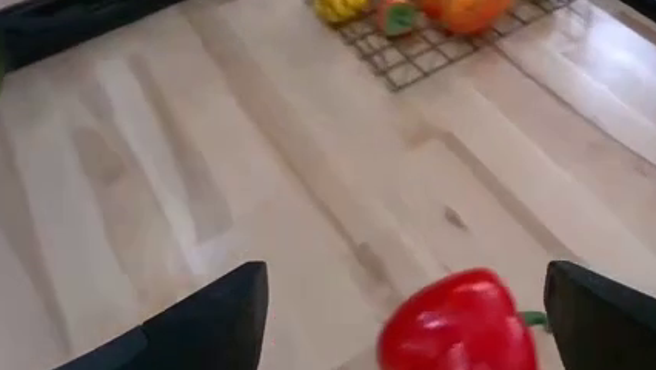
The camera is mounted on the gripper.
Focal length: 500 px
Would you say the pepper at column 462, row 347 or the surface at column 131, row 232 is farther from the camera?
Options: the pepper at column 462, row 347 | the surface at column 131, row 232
the surface at column 131, row 232
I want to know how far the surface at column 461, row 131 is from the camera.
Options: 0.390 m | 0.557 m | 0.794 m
0.390 m
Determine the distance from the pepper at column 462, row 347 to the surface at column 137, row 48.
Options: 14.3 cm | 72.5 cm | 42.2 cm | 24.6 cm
42.2 cm
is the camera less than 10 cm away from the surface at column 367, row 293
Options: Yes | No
No
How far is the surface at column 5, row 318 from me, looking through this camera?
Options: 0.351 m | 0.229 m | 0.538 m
0.351 m
